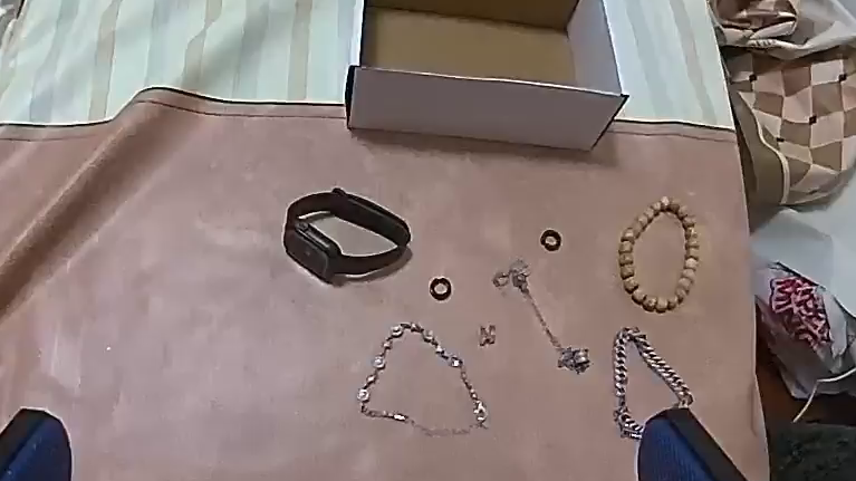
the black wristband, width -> Approx. 7.7cm
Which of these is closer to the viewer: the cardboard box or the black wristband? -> The black wristband
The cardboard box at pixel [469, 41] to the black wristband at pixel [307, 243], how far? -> Approx. 21.2cm
